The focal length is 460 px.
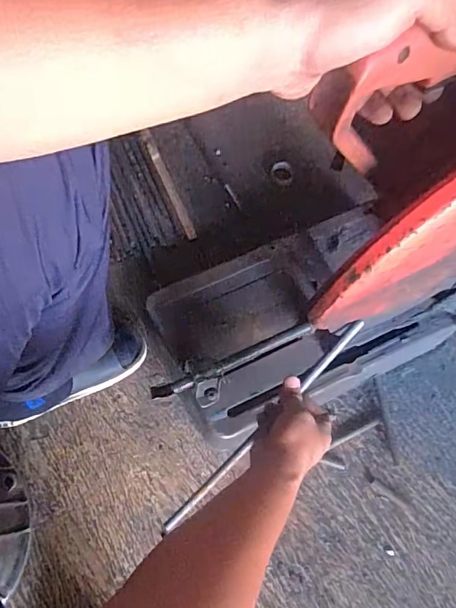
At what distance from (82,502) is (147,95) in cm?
54.2

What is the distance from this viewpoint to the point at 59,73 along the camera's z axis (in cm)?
27.7

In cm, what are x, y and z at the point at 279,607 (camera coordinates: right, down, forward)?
(7.0, 43.1, 58.1)

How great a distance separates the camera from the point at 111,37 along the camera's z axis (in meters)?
0.28

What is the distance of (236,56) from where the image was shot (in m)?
0.30

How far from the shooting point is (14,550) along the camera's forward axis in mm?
551

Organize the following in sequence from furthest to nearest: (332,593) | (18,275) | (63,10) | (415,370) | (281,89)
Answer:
(415,370) → (332,593) → (18,275) → (281,89) → (63,10)

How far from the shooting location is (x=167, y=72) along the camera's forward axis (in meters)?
0.30

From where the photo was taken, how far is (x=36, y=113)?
28.4 cm

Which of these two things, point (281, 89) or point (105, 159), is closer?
point (281, 89)

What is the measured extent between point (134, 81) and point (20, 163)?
0.10 metres

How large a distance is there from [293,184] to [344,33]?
628 mm

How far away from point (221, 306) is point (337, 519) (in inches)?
14.38

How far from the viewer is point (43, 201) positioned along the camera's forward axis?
355 mm

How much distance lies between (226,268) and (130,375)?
0.22 metres

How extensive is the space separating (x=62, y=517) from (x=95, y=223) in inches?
17.39

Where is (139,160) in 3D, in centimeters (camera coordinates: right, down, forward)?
(-16.2, -22.9, 85.3)

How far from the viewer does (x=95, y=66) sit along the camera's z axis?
0.28 meters

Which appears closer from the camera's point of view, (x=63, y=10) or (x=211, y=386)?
(x=63, y=10)

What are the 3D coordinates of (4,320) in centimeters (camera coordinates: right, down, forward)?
(-19.4, 1.8, 38.3)

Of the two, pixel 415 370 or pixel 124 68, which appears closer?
pixel 124 68

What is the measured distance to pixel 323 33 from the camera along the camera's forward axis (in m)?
0.29

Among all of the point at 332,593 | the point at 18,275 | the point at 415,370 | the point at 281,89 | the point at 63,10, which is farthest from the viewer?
the point at 415,370
